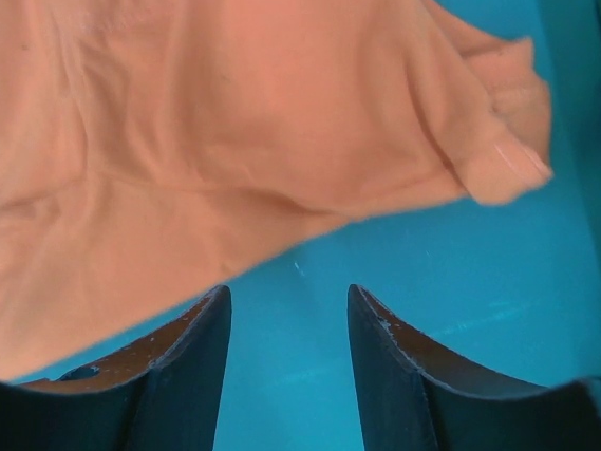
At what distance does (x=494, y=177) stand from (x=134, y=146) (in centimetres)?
16.3

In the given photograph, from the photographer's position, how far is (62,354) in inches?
8.69

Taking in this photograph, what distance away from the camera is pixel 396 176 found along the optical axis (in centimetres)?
19.2

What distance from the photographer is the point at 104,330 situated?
0.218 metres

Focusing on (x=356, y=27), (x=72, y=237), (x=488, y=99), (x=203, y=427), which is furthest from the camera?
(x=72, y=237)

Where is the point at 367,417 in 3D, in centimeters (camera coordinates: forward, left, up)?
(10.7, -1.7, -5.0)

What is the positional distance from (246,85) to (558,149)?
15.7cm

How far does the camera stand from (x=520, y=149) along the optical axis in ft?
0.557

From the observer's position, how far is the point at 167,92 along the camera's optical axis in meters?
0.194

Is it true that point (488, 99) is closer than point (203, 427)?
No

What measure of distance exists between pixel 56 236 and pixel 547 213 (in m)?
0.255

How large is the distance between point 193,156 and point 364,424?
143 millimetres

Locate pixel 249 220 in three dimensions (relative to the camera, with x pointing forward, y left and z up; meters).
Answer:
(0.209, 0.026, 0.003)

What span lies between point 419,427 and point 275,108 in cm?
16.3

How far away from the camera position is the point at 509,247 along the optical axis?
0.214 m

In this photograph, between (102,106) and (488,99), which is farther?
(102,106)

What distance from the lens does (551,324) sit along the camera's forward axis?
0.219 meters

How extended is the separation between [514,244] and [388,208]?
0.245ft

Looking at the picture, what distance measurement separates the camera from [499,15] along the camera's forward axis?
7.81 inches

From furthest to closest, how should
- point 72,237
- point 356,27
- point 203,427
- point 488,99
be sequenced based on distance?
point 72,237, point 356,27, point 488,99, point 203,427

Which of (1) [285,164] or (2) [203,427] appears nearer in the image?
(2) [203,427]

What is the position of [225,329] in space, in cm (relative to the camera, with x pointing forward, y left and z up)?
(13.1, 2.4, -3.3)

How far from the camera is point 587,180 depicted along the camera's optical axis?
20.8cm
